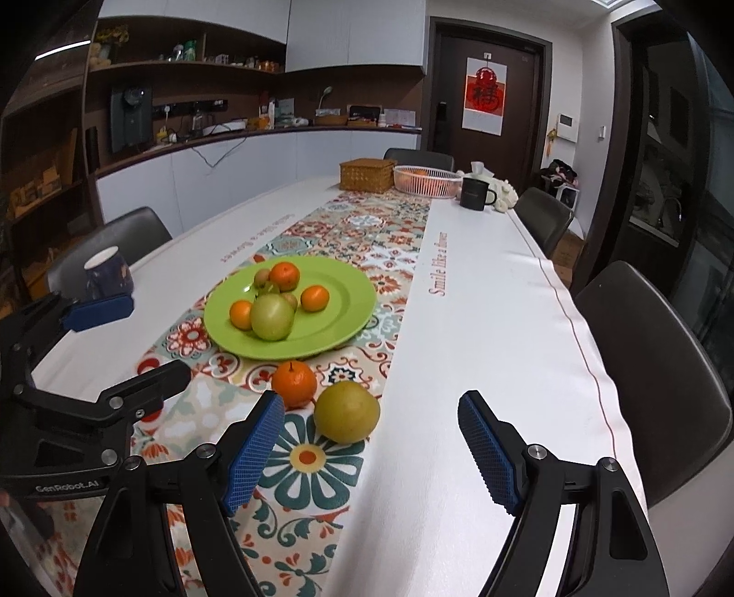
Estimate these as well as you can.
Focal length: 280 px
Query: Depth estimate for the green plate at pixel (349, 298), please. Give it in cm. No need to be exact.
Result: 36
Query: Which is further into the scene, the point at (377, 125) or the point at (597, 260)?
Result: point at (377, 125)
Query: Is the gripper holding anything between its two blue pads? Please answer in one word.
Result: No
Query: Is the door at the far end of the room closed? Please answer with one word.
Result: Yes
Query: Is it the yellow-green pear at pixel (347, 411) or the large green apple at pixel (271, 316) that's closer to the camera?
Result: yellow-green pear
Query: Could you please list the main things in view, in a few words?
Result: Table, fruit, plate, mugs, basket, chairs, door, gripper
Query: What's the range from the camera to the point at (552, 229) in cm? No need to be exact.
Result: 62
